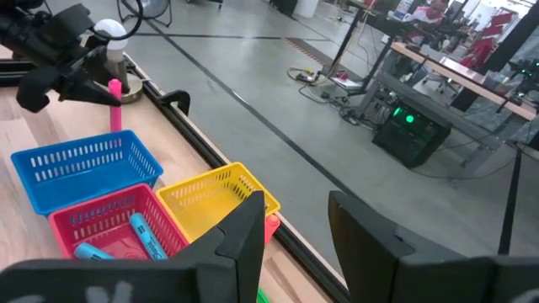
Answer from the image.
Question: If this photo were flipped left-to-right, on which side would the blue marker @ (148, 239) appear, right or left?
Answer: right

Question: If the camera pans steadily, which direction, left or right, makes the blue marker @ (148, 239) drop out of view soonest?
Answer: right

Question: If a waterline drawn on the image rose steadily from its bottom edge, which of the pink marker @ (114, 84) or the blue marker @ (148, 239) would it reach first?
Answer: the blue marker

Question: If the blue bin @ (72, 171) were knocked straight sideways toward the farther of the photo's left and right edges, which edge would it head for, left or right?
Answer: right

